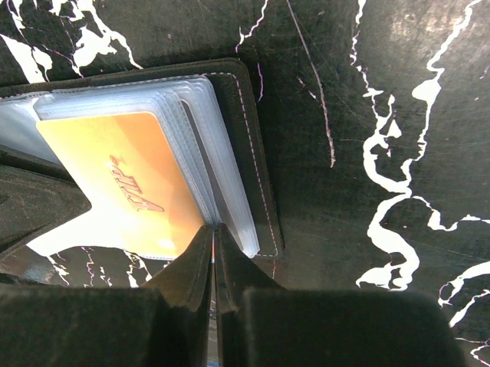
What left-right shift would put the TCP in line with the gold-orange card? Tell me briefly.
Probably 33 mm to the left.
What is the depth gap between the gripper fingertips and the gold-orange card, along the approach direction only? Tell me briefly.
About 8 mm.
